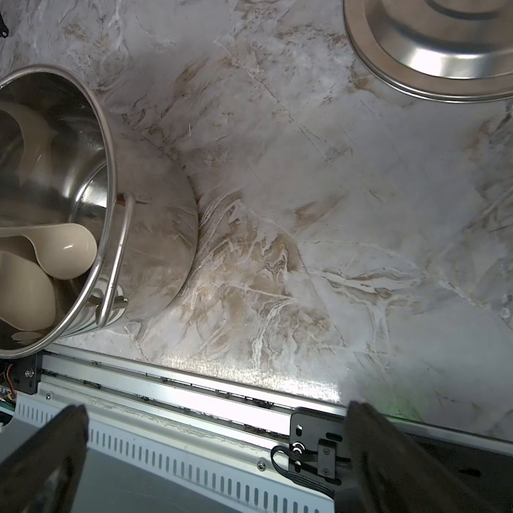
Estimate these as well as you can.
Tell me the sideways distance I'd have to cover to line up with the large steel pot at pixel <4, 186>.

28.1 centimetres to the left.

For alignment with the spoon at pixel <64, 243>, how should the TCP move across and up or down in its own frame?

20.9 centimetres to the left; 6.9 centimetres down.

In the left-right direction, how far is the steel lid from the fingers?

22.1 centimetres to the right.

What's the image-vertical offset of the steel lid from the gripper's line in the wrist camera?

12.9 centimetres up.

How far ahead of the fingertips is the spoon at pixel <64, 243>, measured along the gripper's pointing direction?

Approx. 28.3 centimetres.

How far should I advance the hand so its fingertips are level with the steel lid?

Approx. 26.7 centimetres.

